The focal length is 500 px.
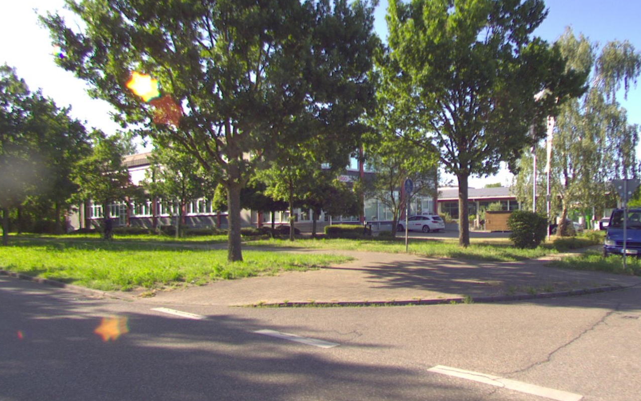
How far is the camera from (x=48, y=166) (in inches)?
1260

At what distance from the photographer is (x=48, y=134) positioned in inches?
1221

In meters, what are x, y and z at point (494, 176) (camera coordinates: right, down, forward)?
(7.29, -0.99, 20.38)

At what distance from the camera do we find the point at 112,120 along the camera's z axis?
48.5 ft

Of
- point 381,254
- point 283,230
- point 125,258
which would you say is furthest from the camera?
point 283,230

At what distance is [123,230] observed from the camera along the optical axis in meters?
51.5

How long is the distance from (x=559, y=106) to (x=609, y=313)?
13911 millimetres

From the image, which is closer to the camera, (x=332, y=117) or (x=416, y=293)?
(x=416, y=293)

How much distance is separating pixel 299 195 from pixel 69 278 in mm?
13476

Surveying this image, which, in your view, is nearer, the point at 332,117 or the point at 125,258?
the point at 332,117

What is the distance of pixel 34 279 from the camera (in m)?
15.1

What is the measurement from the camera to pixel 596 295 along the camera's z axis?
33.1 feet

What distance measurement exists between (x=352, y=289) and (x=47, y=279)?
29.3 feet

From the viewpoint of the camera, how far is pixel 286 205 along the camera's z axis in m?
33.3

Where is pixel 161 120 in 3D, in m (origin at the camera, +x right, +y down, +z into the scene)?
(-4.53, -2.23, 15.01)

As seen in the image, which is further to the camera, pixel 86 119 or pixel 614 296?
pixel 86 119

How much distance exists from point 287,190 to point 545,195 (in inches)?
646

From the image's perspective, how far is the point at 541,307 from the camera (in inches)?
345

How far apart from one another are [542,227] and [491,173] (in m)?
4.26

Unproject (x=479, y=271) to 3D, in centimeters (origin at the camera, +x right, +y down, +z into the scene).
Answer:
(472, 203, 1439)

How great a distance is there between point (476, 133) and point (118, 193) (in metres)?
33.4

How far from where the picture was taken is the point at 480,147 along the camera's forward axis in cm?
1822

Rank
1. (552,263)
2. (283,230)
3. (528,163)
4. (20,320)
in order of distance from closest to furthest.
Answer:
(20,320) → (552,263) → (528,163) → (283,230)
